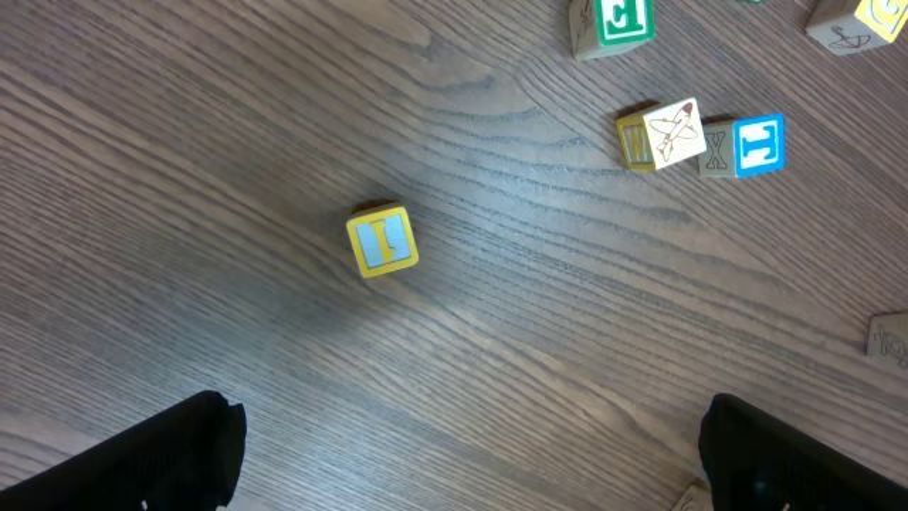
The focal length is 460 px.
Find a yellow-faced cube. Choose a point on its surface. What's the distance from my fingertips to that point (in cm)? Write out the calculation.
Where the fingertips would meet: at (452, 419), depth ≈ 9.5 cm
Yellow-faced cube: at (379, 232), depth ≈ 22.4 cm
Ahead = object depth - fingertip depth = 22.4 - 9.5 = 12.9 cm
Right of the fingertips ≈ -3.6 cm
Down from the fingertips ≈ -4.6 cm
Straight-line distance = √(ahead² + right² + down²) = √(12.9² + (-3.6)² + (-4.6)²) = 14.2 cm
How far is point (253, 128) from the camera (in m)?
0.235
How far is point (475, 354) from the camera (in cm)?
27.7
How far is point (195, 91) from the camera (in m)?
0.228
